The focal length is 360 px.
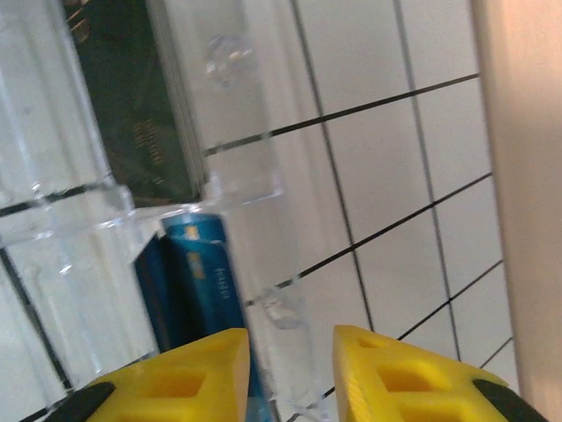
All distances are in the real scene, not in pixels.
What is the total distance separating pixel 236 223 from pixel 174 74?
12.6 cm

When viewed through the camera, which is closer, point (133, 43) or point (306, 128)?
point (133, 43)

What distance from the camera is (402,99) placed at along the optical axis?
291 millimetres

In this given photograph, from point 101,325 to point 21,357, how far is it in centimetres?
3.6

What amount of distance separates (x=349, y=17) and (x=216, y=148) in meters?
0.143

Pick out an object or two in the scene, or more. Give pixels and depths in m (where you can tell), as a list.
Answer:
- dark card (130,113): 0.119 m
- clear tray (237,189)
- blue card (206,292): 0.135 m

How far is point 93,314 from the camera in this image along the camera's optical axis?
184 millimetres

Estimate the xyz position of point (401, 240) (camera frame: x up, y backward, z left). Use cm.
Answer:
(-2.5, -30.0, -10.2)

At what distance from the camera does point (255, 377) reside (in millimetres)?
125

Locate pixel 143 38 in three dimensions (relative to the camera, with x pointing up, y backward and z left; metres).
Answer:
(0.053, -0.107, 0.042)

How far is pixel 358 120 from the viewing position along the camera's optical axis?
26.8 cm

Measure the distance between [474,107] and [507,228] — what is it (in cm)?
14.6

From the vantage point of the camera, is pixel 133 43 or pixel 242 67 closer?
pixel 133 43

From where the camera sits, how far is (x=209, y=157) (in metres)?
0.211

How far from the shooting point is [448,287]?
338mm

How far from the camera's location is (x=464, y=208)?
343mm

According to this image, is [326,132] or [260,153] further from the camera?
[326,132]

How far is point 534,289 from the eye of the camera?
398 millimetres
